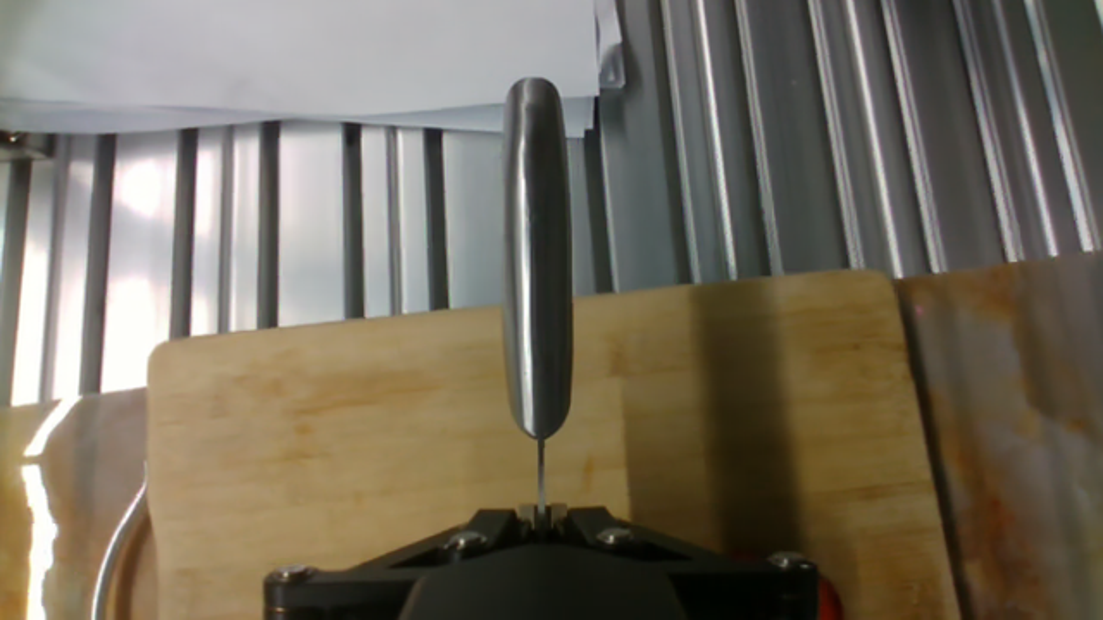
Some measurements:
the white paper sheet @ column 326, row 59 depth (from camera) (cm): 39.0
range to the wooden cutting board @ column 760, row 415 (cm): 34.4
